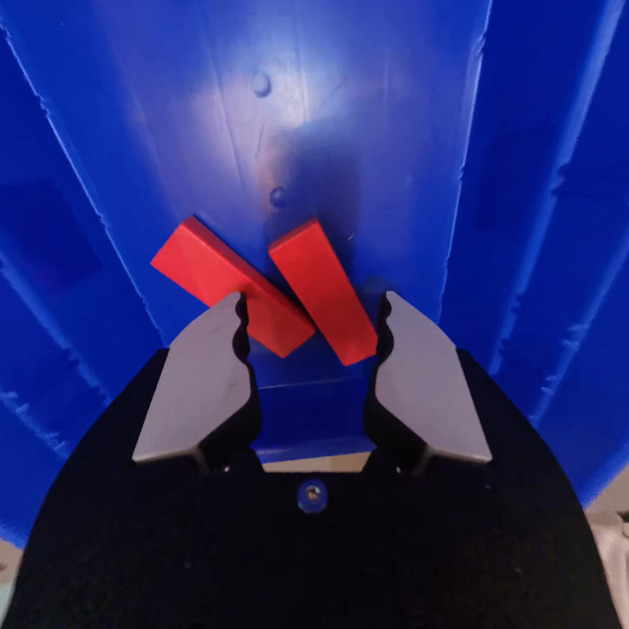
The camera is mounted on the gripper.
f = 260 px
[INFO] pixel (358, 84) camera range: 0.112 metres
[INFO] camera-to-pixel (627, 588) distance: 0.356 metres
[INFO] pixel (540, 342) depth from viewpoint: 0.104 metres
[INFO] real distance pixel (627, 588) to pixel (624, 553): 0.044 metres
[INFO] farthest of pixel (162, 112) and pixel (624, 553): pixel (624, 553)
